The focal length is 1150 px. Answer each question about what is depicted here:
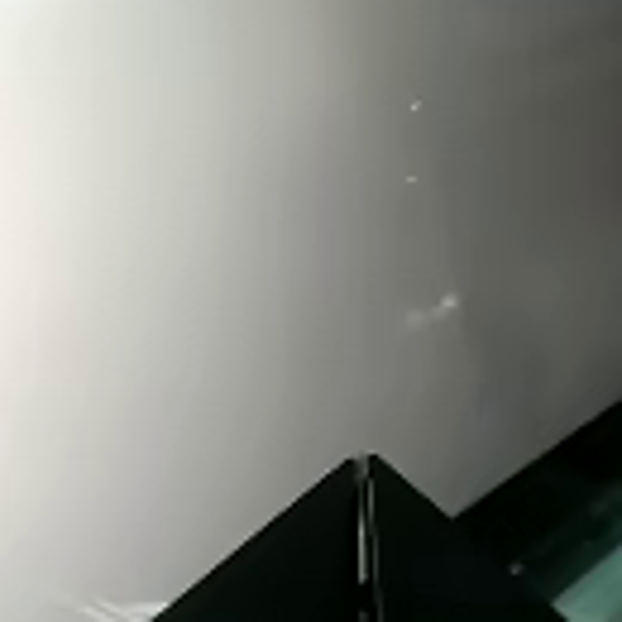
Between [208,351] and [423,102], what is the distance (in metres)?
0.16

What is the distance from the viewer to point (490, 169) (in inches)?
22.26

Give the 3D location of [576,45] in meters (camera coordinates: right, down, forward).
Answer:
(0.139, -0.139, 0.597)

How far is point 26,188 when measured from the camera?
0.43 meters

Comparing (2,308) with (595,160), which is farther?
(595,160)

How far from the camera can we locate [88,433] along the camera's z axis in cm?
44.7

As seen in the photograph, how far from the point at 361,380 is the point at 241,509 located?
0.270ft

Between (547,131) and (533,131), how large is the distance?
0.42 inches

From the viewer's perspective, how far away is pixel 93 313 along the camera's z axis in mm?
445

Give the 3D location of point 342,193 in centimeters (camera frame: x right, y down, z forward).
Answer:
(1.4, -5.2, 51.3)

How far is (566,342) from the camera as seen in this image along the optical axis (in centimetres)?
60.9

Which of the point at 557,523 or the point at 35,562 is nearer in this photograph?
the point at 35,562

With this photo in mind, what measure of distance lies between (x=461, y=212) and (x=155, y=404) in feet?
0.61

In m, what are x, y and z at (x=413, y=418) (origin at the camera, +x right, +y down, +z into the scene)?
(0.049, 0.051, 0.547)

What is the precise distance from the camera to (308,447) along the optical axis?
510 millimetres

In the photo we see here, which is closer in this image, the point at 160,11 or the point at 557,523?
the point at 160,11

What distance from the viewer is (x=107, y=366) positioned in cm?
45.0

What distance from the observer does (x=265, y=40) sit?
48.4cm

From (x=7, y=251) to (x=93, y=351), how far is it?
2.02 inches

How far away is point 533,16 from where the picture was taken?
1.891 ft

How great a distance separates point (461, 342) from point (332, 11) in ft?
0.56
